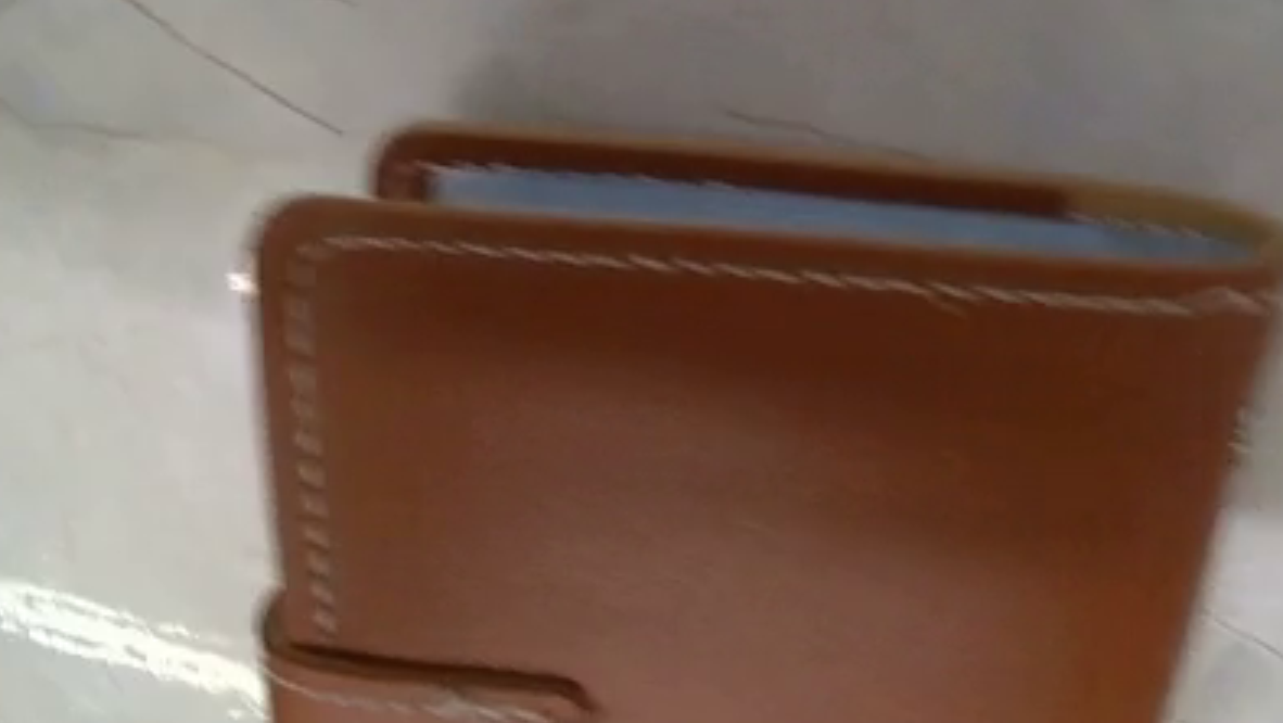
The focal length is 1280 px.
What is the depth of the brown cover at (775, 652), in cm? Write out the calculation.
True size ≈ 7.5 cm
Edges: (268, 614), (1168, 683)
Size in the image = √((1168 - 268)² + (683 - 614)²) = 903 px
Distance = focal length × true size / size in the image = 1280 × 7.5 / 903 = 10.6 cm
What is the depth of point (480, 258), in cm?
9.2
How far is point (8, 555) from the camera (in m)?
0.15
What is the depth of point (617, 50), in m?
0.11
